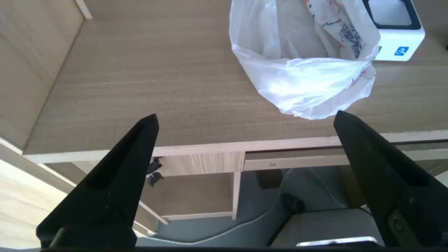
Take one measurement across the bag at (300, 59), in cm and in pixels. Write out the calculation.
Physical size ≈ 17.0 cm
Edges: (239, 59), (372, 59)
Apparent size = 372 − 239 = 133 px
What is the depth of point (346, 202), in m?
0.889
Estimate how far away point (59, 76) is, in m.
0.372
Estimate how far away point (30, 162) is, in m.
0.317
